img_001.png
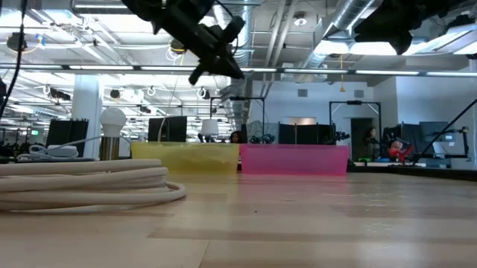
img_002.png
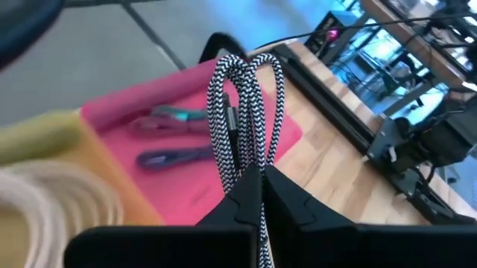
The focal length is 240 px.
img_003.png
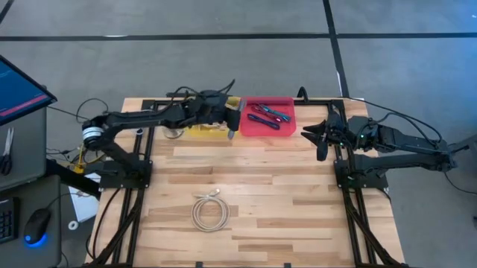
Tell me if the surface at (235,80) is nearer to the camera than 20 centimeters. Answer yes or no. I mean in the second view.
Yes.
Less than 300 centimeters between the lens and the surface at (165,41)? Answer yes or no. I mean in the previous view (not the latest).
Yes.
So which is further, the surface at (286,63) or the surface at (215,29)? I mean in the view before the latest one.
The surface at (215,29).
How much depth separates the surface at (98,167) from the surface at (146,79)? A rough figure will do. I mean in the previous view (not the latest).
~121 centimeters.
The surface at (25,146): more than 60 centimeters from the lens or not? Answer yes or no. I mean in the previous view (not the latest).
No.
